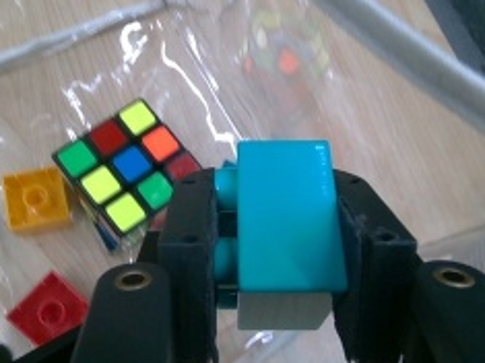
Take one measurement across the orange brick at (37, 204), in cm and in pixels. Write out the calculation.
True size ≈ 3.4 cm
Endpoints: (31, 169), (42, 230)
Apparent size = sqrt((42 - 31)^2 + (230 - 169)^2) = 62 px
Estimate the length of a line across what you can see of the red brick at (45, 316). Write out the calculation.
True size ≈ 3.2 cm
Endpoints: (27, 335), (73, 289)
Apparent size = sqrt((73 - 27)^2 + (335 - 289)^2) = 65 px
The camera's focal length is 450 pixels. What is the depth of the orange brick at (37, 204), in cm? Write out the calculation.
Depth = focal length * true size / apparent size = 450 * 3.4 / 62 = 24.7 cm
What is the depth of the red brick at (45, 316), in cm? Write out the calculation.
Depth = focal length * true size / apparent size = 450 * 3.2 / 65 = 22.2 cm
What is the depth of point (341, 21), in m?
0.102
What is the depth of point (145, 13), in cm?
31.7
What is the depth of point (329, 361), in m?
0.272
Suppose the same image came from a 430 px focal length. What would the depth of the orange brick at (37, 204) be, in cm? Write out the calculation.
Depth = focal length * true size / apparent size = 430 * 3.4 / 62 = 23.6 cm
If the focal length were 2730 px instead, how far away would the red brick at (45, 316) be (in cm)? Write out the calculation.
Depth = focal length * true size / apparent size = 2730 * 3.2 / 65 = 134.4 cm
